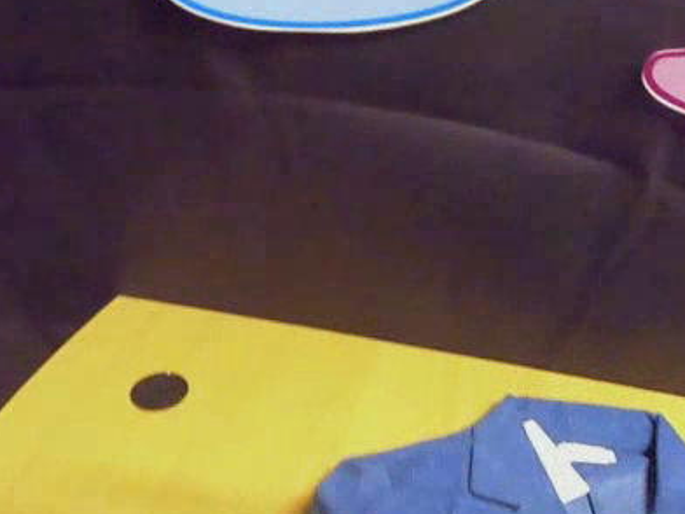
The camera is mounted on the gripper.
<question>Compute the depth of point 364,125 in camera coordinates.
[1] 0.386 m [2] 0.642 m</question>
<answer>[1]</answer>
<question>distance point 60,208 and point 364,125
[1] 0.303 m [2] 0.159 m</question>
<answer>[1]</answer>
<question>Along the viewing direction, how far away is point 60,208?
[1] 0.163 m [2] 0.489 m [3] 0.094 m [4] 0.282 m</question>
<answer>[2]</answer>
<question>What's the z-distance of point 521,165 from the camera?
[1] 0.372 m [2] 0.198 m</question>
<answer>[1]</answer>
